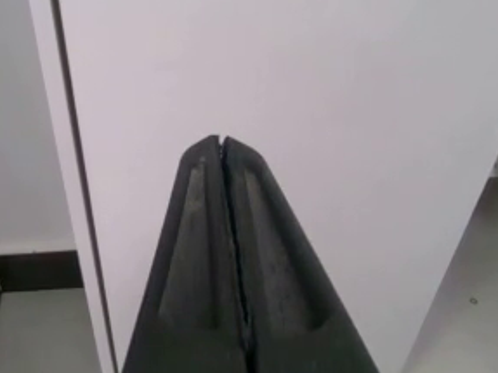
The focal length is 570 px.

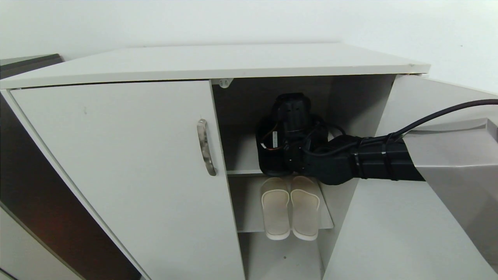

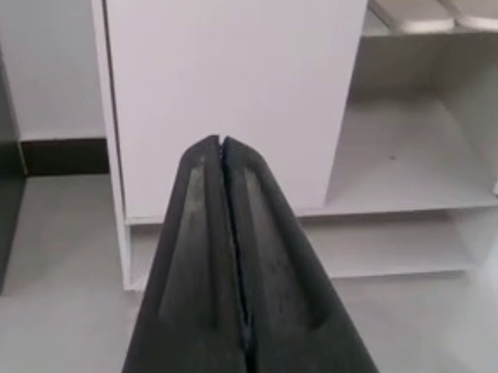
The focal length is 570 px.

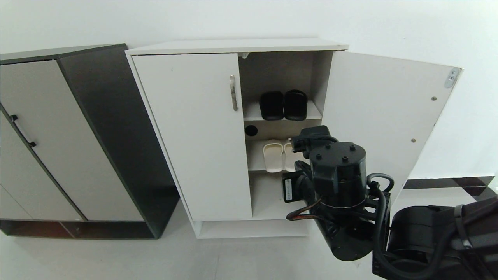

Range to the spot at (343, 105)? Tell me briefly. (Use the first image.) 29 cm or so.
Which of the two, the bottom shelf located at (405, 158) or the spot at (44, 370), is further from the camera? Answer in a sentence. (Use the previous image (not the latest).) The bottom shelf located at (405, 158) is deeper.
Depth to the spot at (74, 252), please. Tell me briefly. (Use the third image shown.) Somewhere near 76 cm.
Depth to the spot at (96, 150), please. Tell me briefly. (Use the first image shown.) 28 cm or so.
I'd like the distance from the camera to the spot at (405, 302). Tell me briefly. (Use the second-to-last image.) Maybe 76 cm.
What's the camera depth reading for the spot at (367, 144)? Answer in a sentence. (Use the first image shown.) I'd estimate 31 cm.
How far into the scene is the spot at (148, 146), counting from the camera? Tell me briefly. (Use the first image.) Approximately 28 cm.
